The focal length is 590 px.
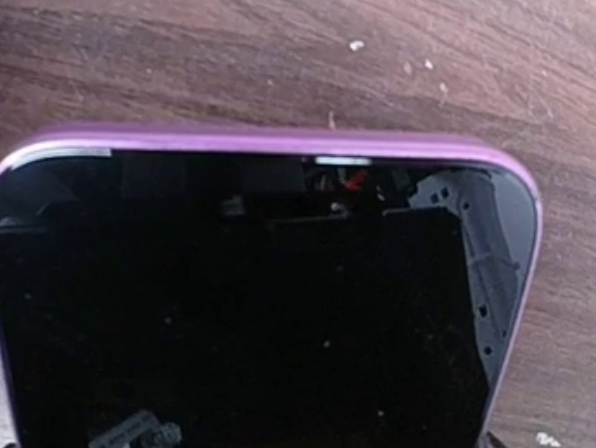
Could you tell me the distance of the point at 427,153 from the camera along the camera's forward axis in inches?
3.31

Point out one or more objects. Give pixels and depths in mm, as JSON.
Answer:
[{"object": "phone", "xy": [259, 339], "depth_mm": 85}]

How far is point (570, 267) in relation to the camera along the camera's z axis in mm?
159

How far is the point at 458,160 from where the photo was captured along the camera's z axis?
8.7 cm

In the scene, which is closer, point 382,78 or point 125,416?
point 125,416

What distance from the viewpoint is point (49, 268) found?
0.255 feet

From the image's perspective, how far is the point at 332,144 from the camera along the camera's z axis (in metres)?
0.082

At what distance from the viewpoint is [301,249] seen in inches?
3.32

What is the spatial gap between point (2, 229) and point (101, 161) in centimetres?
1.7

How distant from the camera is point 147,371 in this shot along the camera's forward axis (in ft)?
0.275

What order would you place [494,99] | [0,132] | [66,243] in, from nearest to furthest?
[66,243] → [0,132] → [494,99]

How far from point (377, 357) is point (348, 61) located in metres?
0.094

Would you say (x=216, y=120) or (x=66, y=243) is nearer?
(x=66, y=243)

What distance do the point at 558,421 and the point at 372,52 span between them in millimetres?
118

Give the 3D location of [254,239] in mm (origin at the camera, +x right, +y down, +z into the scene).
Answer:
(-6, 2, 83)

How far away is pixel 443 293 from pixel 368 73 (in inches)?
3.39

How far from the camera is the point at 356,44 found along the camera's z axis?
0.517 ft

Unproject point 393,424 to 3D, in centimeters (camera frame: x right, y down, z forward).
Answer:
(1.6, 3.2, 9.1)
